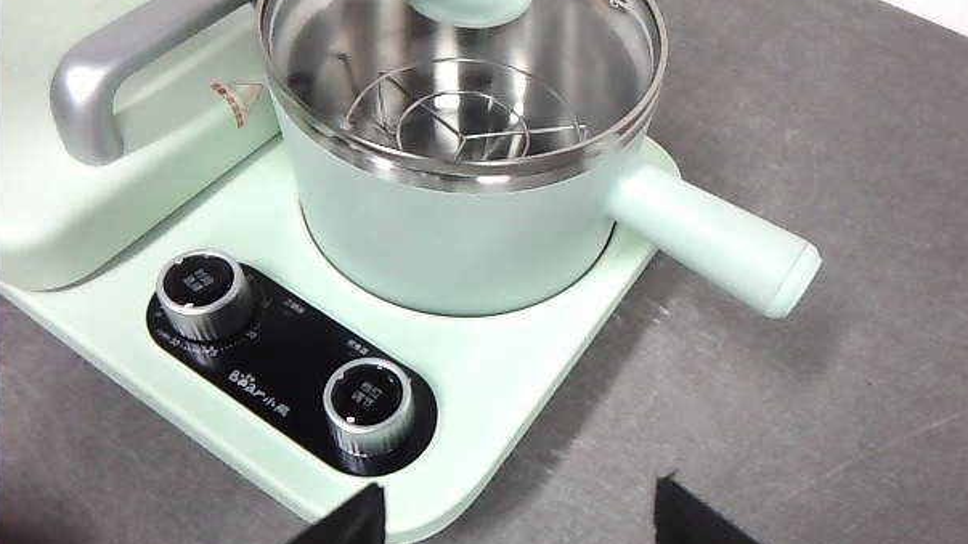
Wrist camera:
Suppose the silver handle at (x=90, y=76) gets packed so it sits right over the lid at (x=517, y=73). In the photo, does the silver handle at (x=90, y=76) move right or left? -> right
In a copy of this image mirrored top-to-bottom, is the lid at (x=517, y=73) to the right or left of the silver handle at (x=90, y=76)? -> right
